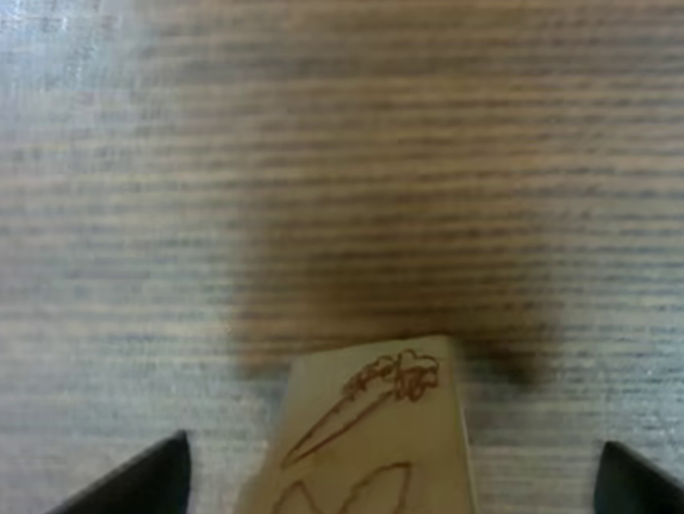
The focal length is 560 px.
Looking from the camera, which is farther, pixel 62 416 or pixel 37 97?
pixel 62 416

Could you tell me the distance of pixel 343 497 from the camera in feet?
0.25

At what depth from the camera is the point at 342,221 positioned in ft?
0.31

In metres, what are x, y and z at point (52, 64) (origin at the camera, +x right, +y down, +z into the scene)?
(-0.043, -0.029, 0.088)

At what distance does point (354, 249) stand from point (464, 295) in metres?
0.02

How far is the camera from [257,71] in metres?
0.09

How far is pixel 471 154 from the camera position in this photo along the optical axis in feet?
0.28

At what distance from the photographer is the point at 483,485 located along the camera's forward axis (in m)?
0.12

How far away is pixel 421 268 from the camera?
0.10m

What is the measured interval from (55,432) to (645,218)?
0.12 meters

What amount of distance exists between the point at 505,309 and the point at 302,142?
0.04m

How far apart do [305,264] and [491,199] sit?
0.03m

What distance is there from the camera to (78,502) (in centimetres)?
7.3

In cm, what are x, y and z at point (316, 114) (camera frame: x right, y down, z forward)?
(-0.4, -2.2, 8.6)

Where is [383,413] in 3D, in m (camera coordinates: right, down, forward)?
(0.007, 0.025, 0.088)

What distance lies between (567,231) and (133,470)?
7.5 cm

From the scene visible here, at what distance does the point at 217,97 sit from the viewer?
88mm

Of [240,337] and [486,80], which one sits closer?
[486,80]

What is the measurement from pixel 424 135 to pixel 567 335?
4.5 centimetres

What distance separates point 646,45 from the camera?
0.08 metres
